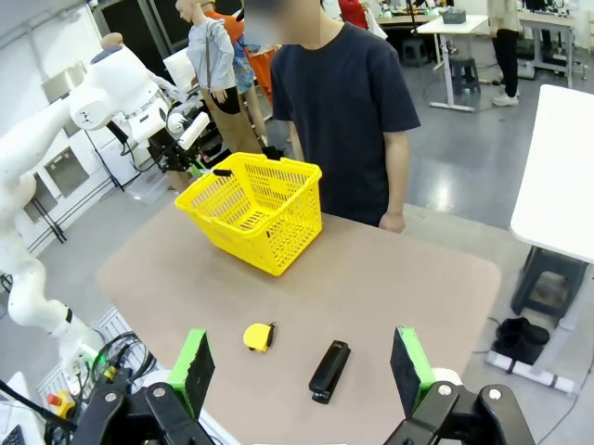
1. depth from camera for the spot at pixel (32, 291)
88.1 centimeters
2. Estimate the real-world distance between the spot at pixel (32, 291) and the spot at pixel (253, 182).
83.4 centimeters
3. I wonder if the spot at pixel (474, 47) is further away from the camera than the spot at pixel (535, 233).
yes
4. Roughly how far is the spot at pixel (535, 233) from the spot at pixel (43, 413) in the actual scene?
122.0 centimeters
